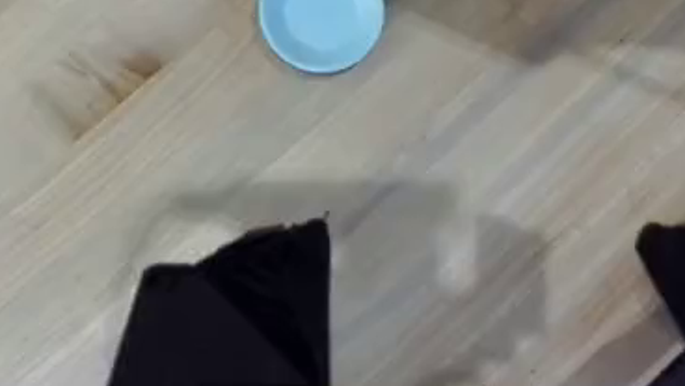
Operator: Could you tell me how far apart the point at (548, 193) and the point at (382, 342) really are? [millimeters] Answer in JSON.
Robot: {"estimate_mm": 145}
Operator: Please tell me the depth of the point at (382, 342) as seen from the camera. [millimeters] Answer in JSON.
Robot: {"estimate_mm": 430}
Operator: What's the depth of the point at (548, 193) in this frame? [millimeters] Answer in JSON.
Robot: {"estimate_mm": 445}
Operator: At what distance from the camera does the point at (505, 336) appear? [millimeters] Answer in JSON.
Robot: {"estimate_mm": 437}
